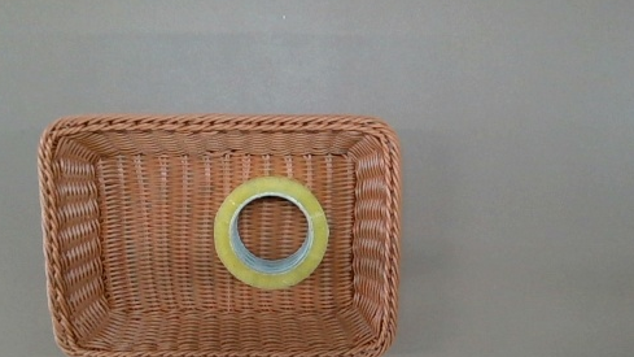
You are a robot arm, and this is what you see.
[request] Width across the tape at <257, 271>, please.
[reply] 11.2 cm
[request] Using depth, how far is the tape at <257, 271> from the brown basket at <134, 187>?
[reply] 16.2 cm
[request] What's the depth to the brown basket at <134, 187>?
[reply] 53.4 cm
